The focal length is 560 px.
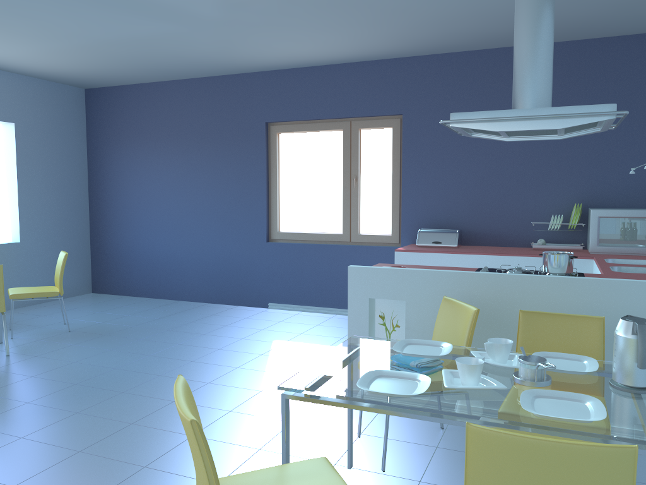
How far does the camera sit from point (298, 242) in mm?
5889

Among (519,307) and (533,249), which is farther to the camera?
(533,249)

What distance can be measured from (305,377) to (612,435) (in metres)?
0.93

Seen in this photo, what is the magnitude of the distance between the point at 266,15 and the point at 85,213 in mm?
3990

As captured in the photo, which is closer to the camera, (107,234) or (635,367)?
(635,367)

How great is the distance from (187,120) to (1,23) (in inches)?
88.2

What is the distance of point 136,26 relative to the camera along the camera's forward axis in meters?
4.29

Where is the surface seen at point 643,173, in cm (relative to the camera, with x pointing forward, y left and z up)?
(455, -261, 56)

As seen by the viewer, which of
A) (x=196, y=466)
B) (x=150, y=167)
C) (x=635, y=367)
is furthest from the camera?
(x=150, y=167)

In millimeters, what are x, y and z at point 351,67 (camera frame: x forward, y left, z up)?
(5448, -280, 1705)

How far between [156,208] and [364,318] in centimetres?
400

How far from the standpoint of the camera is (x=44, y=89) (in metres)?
6.26

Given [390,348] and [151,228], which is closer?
[390,348]

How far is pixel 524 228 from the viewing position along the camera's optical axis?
494cm

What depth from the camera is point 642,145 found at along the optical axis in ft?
14.9

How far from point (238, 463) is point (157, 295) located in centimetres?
437

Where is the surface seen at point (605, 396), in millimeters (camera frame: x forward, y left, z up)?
(1732, -874, -475)

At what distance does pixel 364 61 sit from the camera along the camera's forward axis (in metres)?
5.39

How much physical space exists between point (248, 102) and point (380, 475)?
442 cm

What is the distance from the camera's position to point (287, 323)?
5313 millimetres

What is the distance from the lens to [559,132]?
10.2 ft

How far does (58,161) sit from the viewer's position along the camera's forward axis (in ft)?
21.2

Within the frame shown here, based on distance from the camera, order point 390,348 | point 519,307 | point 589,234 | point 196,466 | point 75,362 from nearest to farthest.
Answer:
point 196,466 < point 390,348 < point 519,307 < point 75,362 < point 589,234
